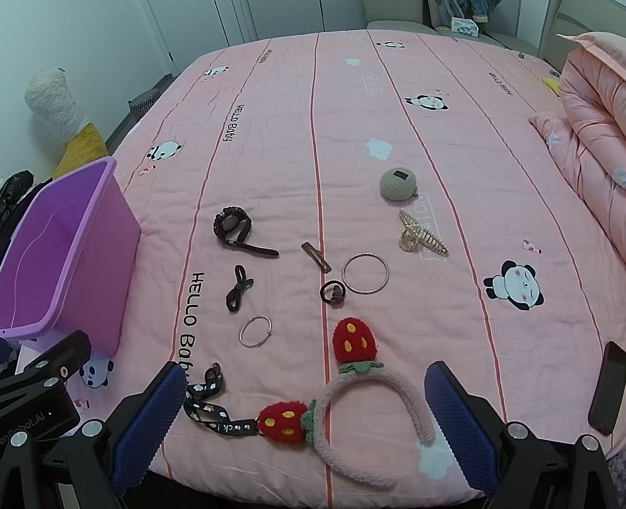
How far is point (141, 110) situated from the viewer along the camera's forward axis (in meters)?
1.73

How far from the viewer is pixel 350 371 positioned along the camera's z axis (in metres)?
0.35

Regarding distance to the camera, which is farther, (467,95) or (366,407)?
(467,95)

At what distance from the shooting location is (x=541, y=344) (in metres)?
0.35

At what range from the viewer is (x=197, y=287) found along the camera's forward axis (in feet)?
1.58

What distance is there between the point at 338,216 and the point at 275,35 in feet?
6.89

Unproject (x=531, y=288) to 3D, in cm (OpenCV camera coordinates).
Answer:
(37.2, 4.6, 40.7)

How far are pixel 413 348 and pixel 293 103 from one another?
0.72m

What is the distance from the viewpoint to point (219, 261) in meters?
0.51

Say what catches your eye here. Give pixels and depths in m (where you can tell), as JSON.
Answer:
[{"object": "strawberry headband", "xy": [354, 341], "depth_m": 0.367}, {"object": "dark phone", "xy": [608, 388]}, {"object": "round grey pouch", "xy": [398, 184], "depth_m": 0.511}]

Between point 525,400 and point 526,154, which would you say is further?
point 526,154

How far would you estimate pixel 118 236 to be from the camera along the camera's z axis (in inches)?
18.58

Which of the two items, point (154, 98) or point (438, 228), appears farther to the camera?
point (154, 98)

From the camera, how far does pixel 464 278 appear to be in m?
0.43

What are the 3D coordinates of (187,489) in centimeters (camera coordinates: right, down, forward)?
(-19.4, 35.3, 32.2)

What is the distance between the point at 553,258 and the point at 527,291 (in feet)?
0.38

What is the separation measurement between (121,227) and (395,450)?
1.934 ft

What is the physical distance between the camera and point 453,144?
0.63 metres
